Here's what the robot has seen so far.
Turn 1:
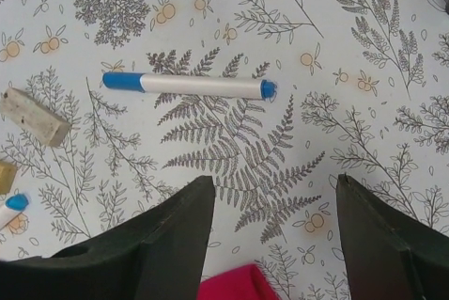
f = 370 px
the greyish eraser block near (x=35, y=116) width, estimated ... 2.2 cm
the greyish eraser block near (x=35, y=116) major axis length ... 5.7 cm
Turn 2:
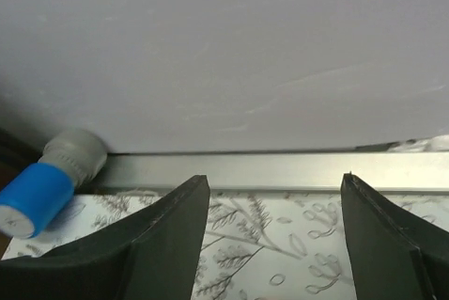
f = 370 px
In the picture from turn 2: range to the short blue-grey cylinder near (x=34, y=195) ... 18.7 cm
